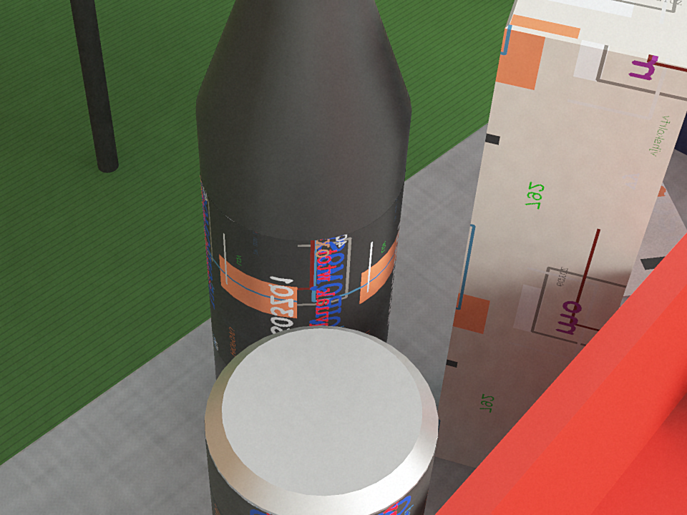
[INFO] estimated depth of the point at x=605, y=344 (cm): 29.2
[INFO] depth to the point at x=293, y=169 (cm): 29.9
[INFO] the point at x=308, y=375 distance to camera (cm): 26.5
[INFO] the point at x=217, y=157 to the point at x=293, y=169 straight line (cm): 2.3
[INFO] the point at x=313, y=450 z-depth (cm): 25.1
